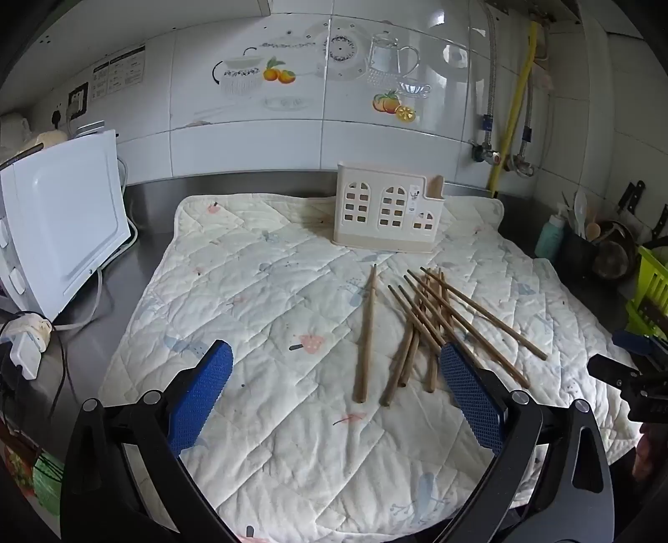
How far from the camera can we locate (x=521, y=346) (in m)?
0.258

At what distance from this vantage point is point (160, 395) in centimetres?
6.2

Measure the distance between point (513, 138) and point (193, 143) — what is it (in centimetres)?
75.9

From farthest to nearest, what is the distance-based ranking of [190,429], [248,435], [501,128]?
[501,128], [248,435], [190,429]

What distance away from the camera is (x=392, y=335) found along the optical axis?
0.276 m

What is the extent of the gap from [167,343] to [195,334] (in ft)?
0.114

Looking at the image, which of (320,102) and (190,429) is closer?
(190,429)

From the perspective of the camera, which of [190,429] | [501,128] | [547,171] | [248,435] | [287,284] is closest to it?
[190,429]

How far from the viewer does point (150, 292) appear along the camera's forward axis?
0.297 meters

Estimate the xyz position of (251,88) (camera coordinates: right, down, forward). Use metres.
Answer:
(-0.168, -0.355, 0.392)

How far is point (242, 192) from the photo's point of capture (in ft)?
1.583

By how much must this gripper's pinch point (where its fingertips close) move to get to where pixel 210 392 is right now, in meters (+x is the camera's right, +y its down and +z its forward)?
(-0.049, 0.012, -0.048)

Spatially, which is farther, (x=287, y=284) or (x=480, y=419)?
(x=287, y=284)

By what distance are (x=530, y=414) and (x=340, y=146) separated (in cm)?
53.1

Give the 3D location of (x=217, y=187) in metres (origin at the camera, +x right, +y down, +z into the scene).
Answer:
(-0.246, -0.169, 0.470)

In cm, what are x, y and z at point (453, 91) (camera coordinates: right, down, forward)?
(26.6, -40.7, 43.9)

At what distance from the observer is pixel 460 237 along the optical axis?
0.547m

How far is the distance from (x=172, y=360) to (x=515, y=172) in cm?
79.9

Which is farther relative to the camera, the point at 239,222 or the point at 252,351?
the point at 239,222

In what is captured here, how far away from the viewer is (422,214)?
42.3 cm

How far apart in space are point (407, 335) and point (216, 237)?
0.381 metres

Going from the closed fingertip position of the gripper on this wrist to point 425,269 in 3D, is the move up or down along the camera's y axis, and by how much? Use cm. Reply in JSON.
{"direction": "up", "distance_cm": 3.6}

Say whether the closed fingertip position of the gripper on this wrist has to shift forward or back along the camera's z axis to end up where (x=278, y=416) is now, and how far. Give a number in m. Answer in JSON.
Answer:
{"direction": "forward", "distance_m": 0.053}

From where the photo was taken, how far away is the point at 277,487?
0.131m

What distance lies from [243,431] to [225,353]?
115 mm

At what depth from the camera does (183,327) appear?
0.827 ft

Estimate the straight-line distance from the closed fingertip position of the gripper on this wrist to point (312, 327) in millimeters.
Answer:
153
